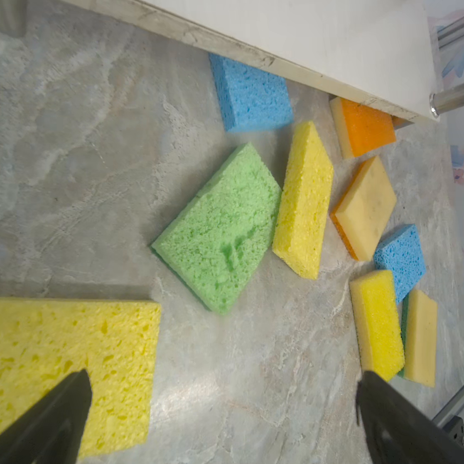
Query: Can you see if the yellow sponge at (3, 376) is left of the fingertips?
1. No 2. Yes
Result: 2. Yes
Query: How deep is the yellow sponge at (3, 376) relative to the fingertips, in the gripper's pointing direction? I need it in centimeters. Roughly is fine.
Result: 3 cm
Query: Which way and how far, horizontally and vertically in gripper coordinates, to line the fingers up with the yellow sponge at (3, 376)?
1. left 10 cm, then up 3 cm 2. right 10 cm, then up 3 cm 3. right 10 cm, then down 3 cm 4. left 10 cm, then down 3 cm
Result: 4. left 10 cm, then down 3 cm
